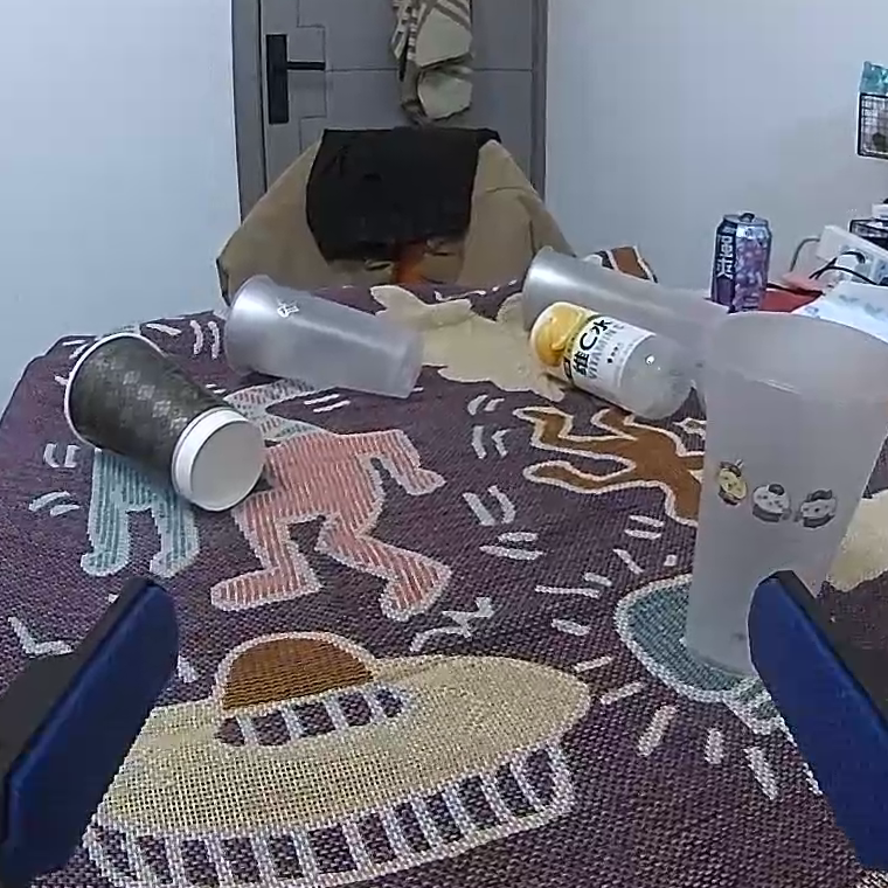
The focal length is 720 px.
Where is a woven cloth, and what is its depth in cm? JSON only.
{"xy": [437, 831], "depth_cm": 22.9}
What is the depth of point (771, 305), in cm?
81.9
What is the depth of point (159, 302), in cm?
179.7
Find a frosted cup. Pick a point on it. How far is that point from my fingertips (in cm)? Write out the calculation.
Where the fingertips would meet: at (460, 568), depth ≈ 13.1 cm
Frosted cup: at (282, 331), depth ≈ 57.0 cm
Ahead = object depth − fingertip depth = 57.0 − 13.1 = 43.9 cm
Right of the fingertips ≈ -14.5 cm
Down from the fingertips ≈ -7.5 cm
Distance = √(ahead² + right² + down²) = √(43.9² + (-14.5)² + (-7.5)²) = 46.8 cm
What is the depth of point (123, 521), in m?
0.407
